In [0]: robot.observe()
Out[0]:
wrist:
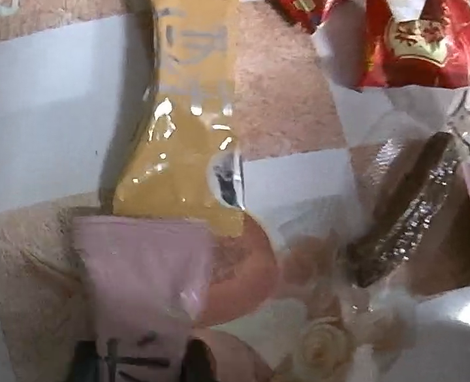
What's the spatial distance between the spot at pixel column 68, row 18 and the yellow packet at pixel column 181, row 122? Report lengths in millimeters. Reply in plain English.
The spot at pixel column 68, row 18 and the yellow packet at pixel column 181, row 122 sit about 60 millimeters from each other.
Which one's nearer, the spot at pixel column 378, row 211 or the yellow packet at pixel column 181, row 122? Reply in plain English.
In the comparison between the spot at pixel column 378, row 211 and the yellow packet at pixel column 181, row 122, the closer to the camera is the yellow packet at pixel column 181, row 122.
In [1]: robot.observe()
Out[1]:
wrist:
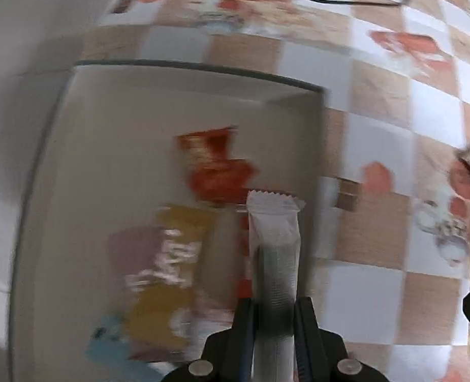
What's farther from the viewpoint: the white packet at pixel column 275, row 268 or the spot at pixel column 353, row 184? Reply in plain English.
Looking at the white packet at pixel column 275, row 268 and the spot at pixel column 353, row 184, the one further back is the spot at pixel column 353, row 184.
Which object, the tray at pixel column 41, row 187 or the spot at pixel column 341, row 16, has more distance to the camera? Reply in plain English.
When the tray at pixel column 41, row 187 and the spot at pixel column 341, row 16 are compared by camera distance, the farther is the spot at pixel column 341, row 16.
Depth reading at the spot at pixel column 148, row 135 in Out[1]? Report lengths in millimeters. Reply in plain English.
The distance from the camera to the spot at pixel column 148, row 135 in Out[1] is 238 millimeters.
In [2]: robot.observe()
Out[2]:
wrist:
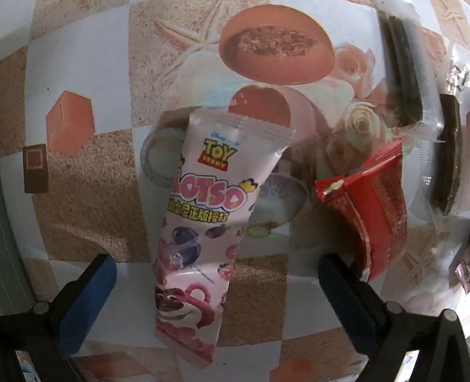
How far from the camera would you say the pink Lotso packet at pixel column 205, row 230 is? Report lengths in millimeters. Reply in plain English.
Relative to the camera, the pink Lotso packet at pixel column 205, row 230 sits at a depth of 90 millimeters.
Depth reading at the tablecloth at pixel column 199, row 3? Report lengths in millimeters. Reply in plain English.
From the look of it, the tablecloth at pixel column 199, row 3 is 81 millimeters from the camera.
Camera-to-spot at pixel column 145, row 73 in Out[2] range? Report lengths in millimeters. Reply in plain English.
In camera coordinates, the spot at pixel column 145, row 73 in Out[2] has a depth of 87 millimeters.
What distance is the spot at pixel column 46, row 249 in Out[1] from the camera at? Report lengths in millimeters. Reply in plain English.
From where the picture was taken, the spot at pixel column 46, row 249 in Out[1] is about 214 millimeters away.
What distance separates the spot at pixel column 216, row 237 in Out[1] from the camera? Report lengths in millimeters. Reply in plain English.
In camera coordinates, the spot at pixel column 216, row 237 in Out[1] has a depth of 218 millimeters.
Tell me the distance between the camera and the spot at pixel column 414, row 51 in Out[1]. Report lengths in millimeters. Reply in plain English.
The distance from the camera to the spot at pixel column 414, row 51 in Out[1] is 273 millimeters.
